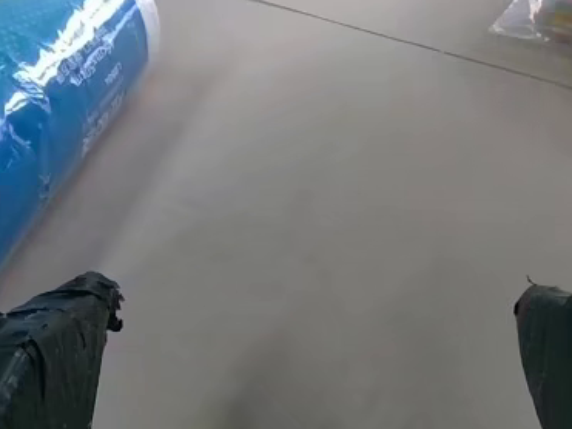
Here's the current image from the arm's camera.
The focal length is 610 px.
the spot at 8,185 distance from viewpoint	155 millimeters
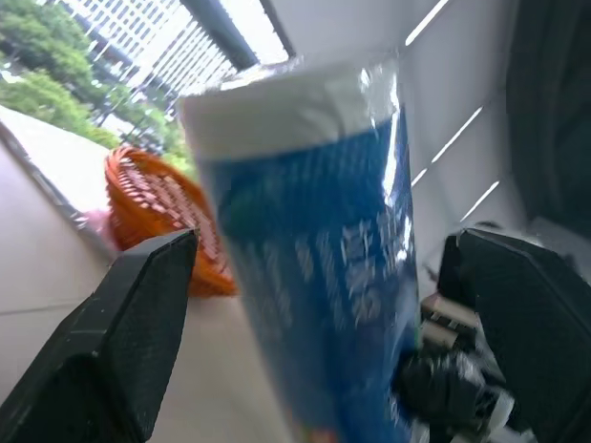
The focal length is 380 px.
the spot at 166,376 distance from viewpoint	77 millimeters
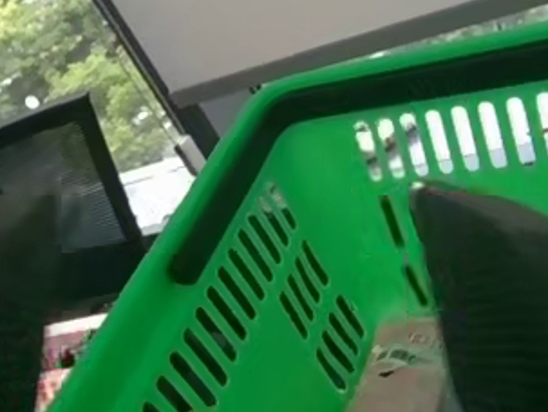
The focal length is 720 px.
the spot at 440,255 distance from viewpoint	103 millimeters
